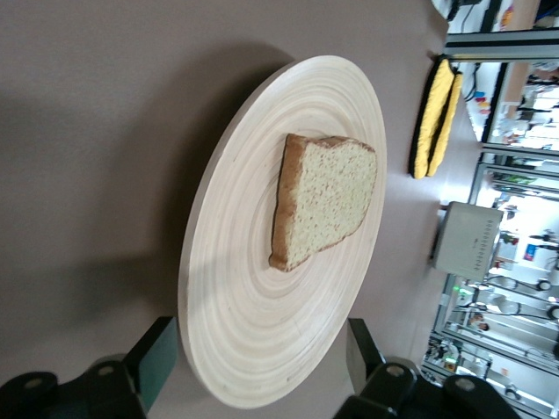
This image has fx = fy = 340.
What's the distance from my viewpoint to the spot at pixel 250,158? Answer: 0.238 meters.
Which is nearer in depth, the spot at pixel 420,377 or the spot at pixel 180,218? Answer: The spot at pixel 420,377.
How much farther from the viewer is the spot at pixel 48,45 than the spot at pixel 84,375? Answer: 0.041 meters.
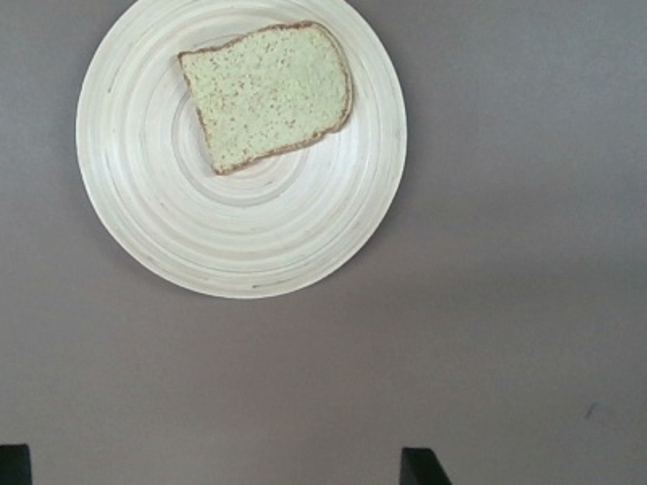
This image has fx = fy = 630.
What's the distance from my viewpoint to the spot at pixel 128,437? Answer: 0.642 meters.
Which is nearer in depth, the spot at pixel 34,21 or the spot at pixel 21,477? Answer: The spot at pixel 21,477.
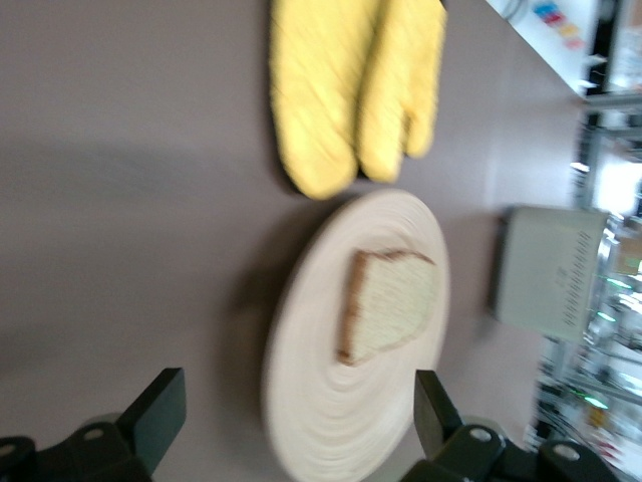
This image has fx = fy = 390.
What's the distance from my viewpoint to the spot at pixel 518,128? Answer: 0.778 meters.
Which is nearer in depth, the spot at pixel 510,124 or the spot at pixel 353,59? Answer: The spot at pixel 353,59.
